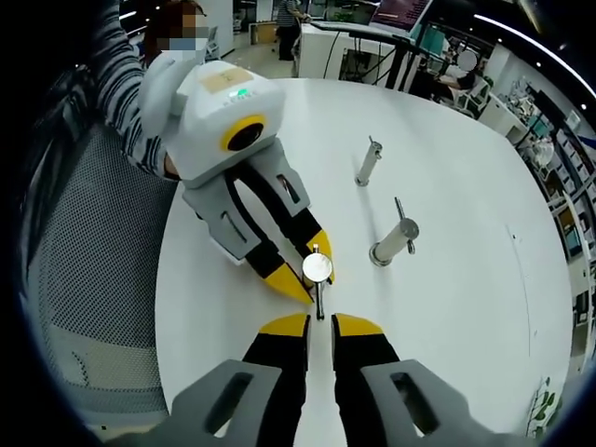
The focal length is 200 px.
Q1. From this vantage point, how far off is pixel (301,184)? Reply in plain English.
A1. Estimated at 15.5cm.

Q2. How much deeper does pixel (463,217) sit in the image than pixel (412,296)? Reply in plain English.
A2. Roughly 5.6cm.

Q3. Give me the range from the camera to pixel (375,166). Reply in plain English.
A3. Its depth is about 26.3cm.

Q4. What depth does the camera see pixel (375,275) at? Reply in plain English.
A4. I'd say 19.0cm.

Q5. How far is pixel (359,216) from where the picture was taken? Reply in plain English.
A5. The camera is 22.1cm from pixel (359,216).

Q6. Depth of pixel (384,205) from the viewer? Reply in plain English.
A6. I'd estimate 23.1cm.

